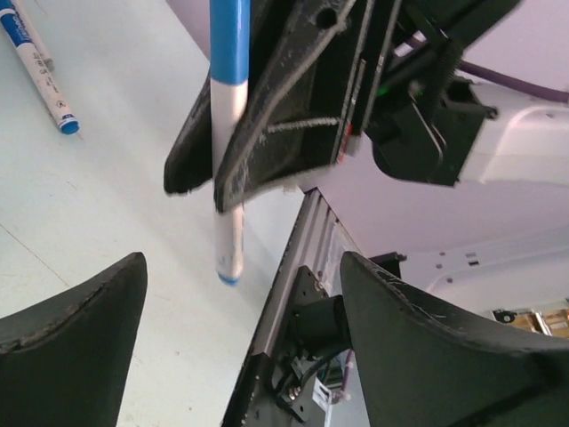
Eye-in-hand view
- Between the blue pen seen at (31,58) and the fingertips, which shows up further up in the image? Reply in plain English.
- In the image, the blue pen seen at (31,58) appears further up.
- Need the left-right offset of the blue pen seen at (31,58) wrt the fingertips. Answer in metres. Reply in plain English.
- In the left-right direction, the blue pen seen at (31,58) is displaced from the claw by 0.179 metres to the left.
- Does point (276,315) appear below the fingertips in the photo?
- Yes.
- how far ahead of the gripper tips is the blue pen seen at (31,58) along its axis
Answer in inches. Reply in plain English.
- Counting only the direction the gripper points, the blue pen seen at (31,58) is ahead of the jaw tips by 8.7 inches.
